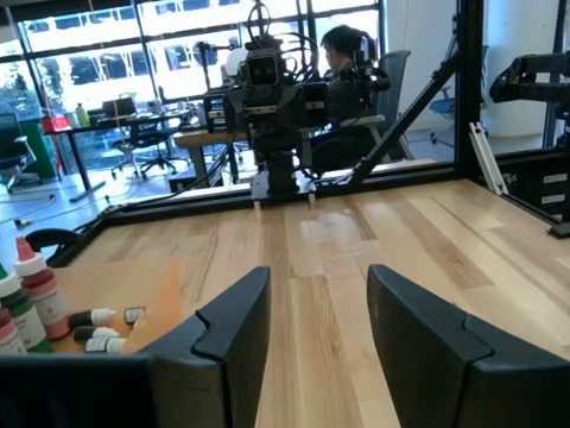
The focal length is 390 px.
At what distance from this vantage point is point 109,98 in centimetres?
402.0

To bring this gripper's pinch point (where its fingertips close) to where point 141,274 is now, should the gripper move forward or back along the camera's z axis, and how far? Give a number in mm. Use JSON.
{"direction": "forward", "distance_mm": 324}

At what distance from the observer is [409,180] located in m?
0.763

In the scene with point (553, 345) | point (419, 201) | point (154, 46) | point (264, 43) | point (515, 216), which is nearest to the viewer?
point (553, 345)

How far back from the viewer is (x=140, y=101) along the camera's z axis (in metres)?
4.046

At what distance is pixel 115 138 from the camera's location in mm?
4175

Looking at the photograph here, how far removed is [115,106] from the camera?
13.155 feet

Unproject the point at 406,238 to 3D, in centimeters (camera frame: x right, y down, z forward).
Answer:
(17.3, 3.5, 54.7)

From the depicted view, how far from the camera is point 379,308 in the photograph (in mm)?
93

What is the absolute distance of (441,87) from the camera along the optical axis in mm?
702

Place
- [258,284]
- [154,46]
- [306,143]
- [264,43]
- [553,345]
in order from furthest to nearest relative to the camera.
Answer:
1. [154,46]
2. [306,143]
3. [264,43]
4. [553,345]
5. [258,284]

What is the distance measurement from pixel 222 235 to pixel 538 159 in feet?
2.038

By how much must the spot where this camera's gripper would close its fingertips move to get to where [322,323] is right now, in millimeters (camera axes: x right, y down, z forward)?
(27, 91, 280)

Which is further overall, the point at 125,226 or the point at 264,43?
the point at 125,226

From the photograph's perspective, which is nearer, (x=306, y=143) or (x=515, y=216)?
(x=515, y=216)

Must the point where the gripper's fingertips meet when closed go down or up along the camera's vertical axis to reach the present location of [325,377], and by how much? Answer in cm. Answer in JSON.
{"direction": "down", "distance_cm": 11.7}

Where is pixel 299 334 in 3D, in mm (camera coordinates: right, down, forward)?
(15, 119, 378)

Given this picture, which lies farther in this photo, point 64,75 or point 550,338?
point 64,75

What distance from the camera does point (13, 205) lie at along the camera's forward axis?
403.6 cm

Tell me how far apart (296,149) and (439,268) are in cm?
37.9

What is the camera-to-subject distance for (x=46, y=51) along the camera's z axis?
3919 millimetres

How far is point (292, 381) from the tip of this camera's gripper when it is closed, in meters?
0.244

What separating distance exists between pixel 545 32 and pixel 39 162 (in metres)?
5.156

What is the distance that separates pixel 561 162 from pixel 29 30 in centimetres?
475.8

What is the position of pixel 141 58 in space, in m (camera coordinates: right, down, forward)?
(-1.462, -1.582, 3.932)

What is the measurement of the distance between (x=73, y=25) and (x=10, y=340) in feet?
14.700

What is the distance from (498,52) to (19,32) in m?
4.713
